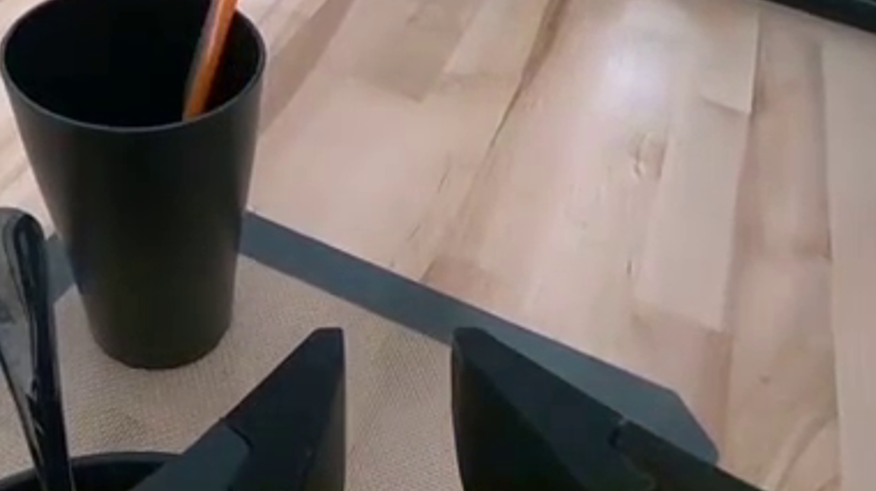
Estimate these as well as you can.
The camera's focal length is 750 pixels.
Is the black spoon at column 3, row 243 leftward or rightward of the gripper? Left
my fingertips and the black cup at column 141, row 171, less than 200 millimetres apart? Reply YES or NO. YES
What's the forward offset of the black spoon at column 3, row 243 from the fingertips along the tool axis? 82 millimetres
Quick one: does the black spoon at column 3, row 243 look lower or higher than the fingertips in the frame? Higher
